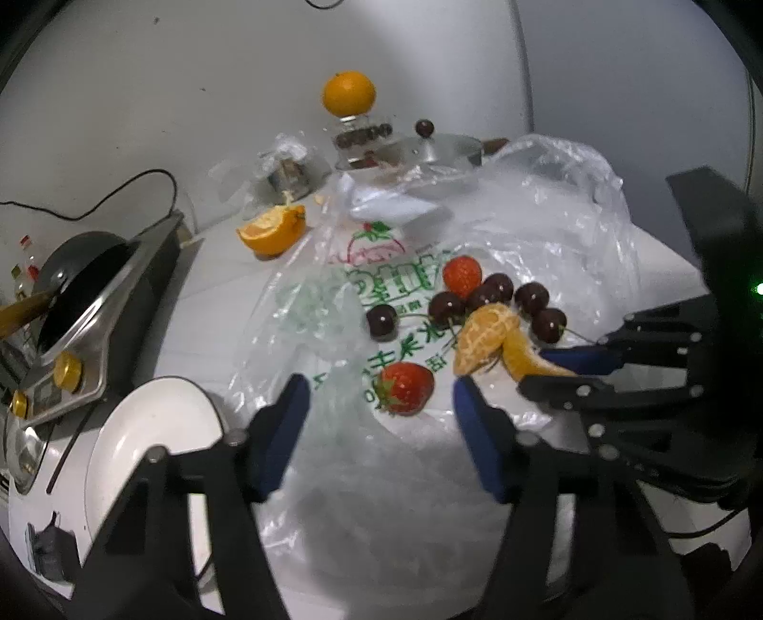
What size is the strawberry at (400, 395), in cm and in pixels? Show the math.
Physical size ~ 3.3 cm
Endpoints: (393, 414), (413, 363)
Apparent size = sqrt((413 - 393)**2 + (414 - 363)**2) = 55 px
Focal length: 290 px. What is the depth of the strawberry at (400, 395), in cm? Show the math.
Distance = focal length * physical size / apparent size = 290 * 3.3 / 55 = 17.4 cm
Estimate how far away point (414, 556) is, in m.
0.107
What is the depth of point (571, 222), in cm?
21.1
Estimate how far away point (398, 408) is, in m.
0.163
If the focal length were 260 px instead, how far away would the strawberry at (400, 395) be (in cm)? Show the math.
Distance = focal length * physical size / apparent size = 260 * 3.3 / 55 = 15.6 cm
